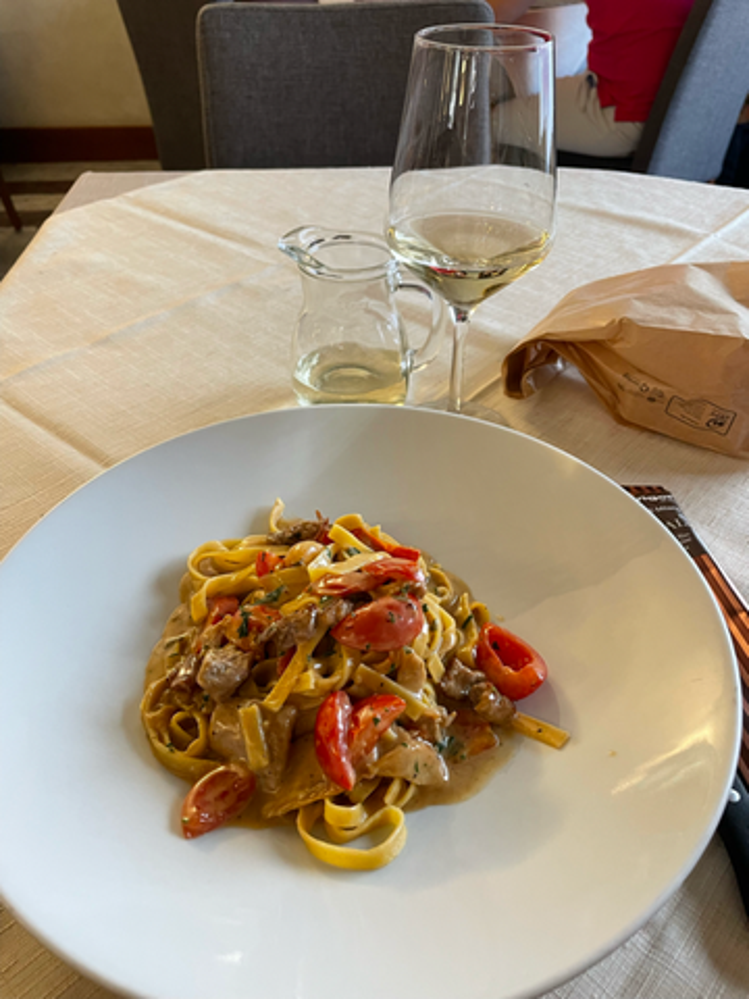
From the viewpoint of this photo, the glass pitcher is 21.4 in away.
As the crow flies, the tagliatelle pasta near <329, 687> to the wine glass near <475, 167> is 10.1 in.
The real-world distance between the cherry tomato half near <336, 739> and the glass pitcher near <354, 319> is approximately 9.4 in.
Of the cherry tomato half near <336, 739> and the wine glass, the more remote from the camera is the wine glass.
